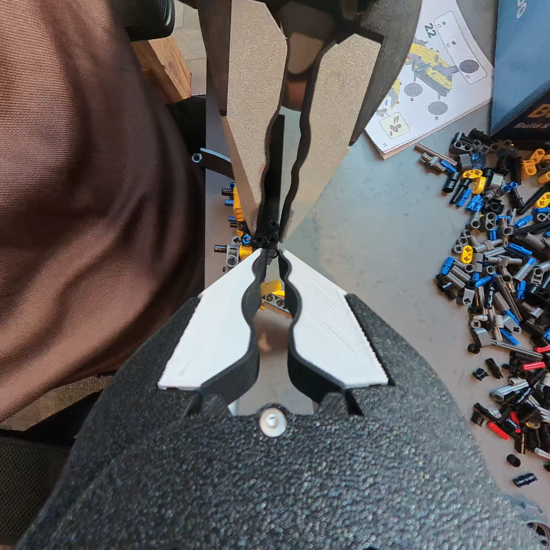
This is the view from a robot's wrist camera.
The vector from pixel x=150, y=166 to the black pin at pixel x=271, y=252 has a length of 16.2 cm.
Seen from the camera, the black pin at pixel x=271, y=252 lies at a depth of 14.5 cm.
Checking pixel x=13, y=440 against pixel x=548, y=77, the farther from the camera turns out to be pixel x=13, y=440.
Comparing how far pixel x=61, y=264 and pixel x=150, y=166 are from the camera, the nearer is pixel x=61, y=264.
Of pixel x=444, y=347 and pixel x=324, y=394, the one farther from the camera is pixel x=444, y=347.
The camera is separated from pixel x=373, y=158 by 21.9 cm.
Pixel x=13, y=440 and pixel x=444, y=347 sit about 41.7 cm from each other.
